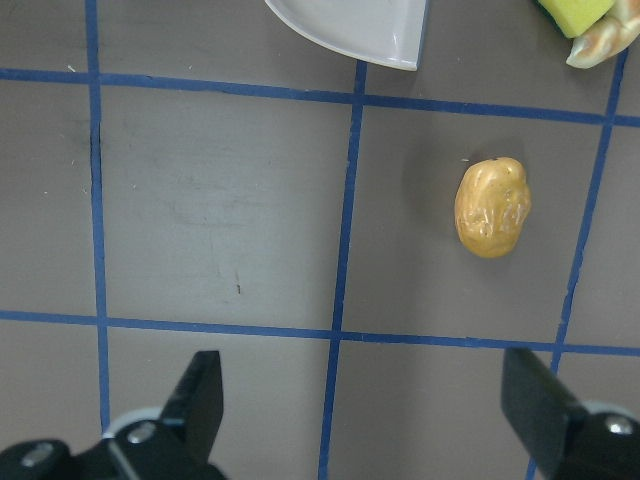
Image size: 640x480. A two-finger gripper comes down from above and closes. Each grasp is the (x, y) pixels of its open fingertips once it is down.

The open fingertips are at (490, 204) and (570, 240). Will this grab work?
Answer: No

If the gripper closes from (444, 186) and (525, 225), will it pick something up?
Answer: Yes

